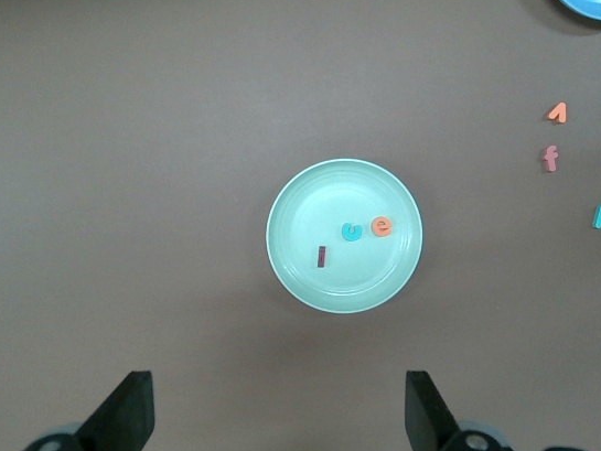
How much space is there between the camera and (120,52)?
545 mm

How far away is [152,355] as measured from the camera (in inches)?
23.11

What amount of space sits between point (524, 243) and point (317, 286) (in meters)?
0.282

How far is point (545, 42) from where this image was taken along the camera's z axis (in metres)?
0.533

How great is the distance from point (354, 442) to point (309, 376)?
11.5 cm

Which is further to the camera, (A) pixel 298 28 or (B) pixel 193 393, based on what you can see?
(B) pixel 193 393

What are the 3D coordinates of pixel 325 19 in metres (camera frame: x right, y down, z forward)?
(0.032, -0.262, 0.536)

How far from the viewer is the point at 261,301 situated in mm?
576

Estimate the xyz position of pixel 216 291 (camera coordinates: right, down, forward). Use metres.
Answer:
(-0.112, 0.088, 0.576)

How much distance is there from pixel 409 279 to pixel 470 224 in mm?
108

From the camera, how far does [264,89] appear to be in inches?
21.50

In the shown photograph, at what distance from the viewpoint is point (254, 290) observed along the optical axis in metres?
0.575

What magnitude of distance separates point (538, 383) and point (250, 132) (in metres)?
0.518

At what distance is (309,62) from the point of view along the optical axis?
541 mm

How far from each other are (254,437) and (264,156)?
0.387 meters

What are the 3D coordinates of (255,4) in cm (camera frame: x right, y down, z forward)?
(-5.7, -28.0, 53.5)

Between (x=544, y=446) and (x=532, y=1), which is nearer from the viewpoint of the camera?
(x=532, y=1)

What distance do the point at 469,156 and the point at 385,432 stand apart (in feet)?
1.294

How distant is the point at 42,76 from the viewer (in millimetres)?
550

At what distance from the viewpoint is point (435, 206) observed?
55.8cm
